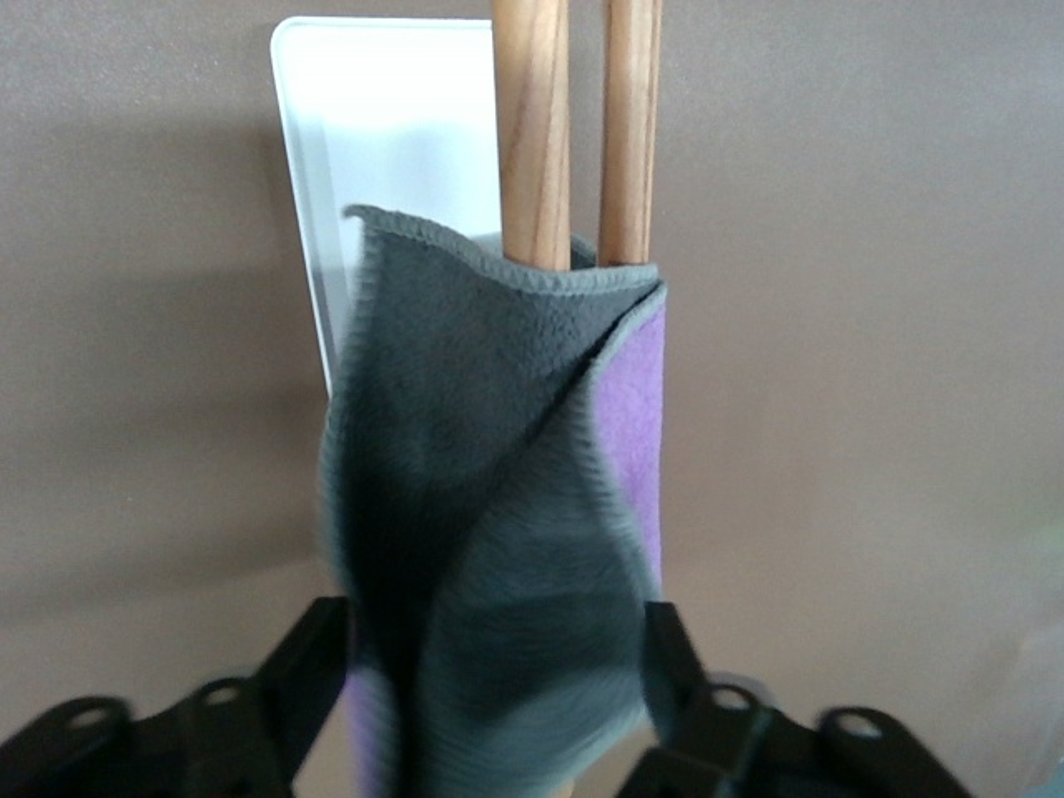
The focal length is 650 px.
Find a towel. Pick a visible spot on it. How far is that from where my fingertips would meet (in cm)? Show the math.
Where the fingertips would meet: at (496, 649), depth: about 16.4 cm
Towel: at (492, 439), depth: about 15.5 cm
Forward = object depth - fingertip depth = 15.5 - 16.4 = -0.9 cm
Right of the fingertips: about 0.0 cm
Down from the fingertips: about -5.4 cm
Distance = sqrt(forward^2 + right^2 + down^2) = sqrt((-0.9)^2 + 0.0^2 + (-5.4)^2) = 5.5 cm
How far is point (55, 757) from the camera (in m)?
0.093
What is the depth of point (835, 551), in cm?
46.4
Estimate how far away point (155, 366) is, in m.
0.233
